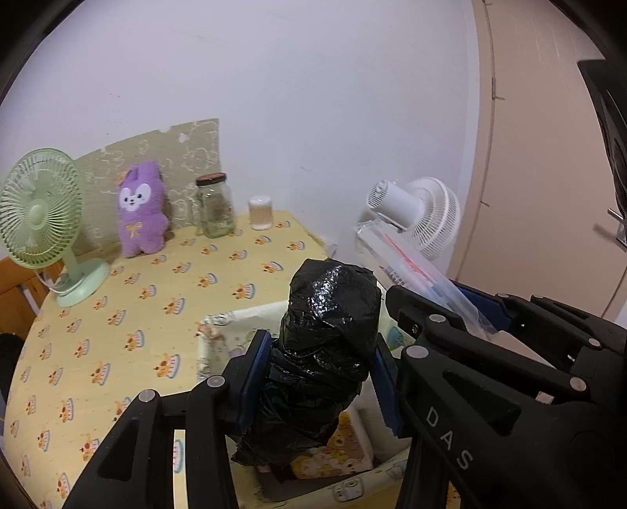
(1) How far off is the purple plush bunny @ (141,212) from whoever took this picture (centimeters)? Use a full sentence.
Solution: The range from the camera to the purple plush bunny @ (141,212) is 41.8 cm.
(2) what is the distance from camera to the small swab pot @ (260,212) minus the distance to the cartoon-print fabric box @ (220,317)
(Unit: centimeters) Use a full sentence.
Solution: Along the optical axis, the small swab pot @ (260,212) is offset behind the cartoon-print fabric box @ (220,317) by 35.4 cm.
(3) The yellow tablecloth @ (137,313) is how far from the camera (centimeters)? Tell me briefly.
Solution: The camera depth at the yellow tablecloth @ (137,313) is 30.5 cm.
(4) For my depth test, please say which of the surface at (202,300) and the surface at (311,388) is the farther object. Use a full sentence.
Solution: Of the surface at (202,300) and the surface at (311,388), the one sitting further away is the surface at (202,300).
